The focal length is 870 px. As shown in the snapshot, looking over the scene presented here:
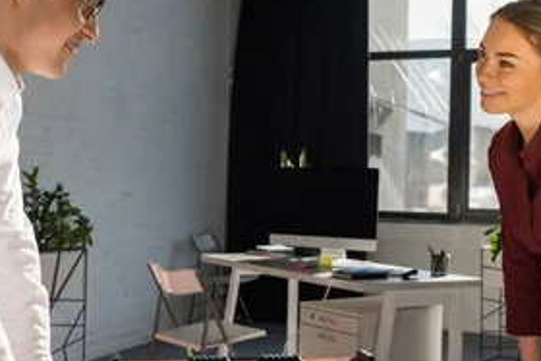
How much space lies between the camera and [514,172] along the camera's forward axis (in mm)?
1818

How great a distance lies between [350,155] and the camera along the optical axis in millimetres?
6801

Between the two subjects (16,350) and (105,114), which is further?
(105,114)

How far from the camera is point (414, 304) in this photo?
3.95m

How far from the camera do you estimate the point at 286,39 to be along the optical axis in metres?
6.99

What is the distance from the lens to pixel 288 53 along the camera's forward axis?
275 inches

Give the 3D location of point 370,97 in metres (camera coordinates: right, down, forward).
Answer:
(0.81, -0.68, 7.05)

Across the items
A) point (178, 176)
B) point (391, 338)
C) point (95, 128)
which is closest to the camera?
point (391, 338)

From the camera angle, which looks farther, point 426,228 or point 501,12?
point 426,228

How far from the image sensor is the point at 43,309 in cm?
165

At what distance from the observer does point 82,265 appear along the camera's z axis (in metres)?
5.12

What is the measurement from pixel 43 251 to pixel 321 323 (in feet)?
4.62

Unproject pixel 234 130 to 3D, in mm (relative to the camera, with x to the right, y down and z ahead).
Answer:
(-296, -415, 7151)

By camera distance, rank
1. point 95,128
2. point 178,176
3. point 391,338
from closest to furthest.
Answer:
1. point 391,338
2. point 95,128
3. point 178,176

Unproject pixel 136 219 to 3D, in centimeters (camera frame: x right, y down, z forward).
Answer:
(-91, 26, 590)

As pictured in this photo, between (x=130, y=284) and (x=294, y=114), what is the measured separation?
2.01m

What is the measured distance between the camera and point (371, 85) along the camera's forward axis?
710 cm

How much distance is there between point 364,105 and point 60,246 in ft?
10.5

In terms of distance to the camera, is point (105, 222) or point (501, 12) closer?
point (501, 12)

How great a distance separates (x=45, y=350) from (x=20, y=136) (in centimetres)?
330

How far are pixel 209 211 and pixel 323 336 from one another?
120 inches

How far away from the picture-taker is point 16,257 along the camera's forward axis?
1.63 m

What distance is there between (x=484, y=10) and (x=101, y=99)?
10.3 ft
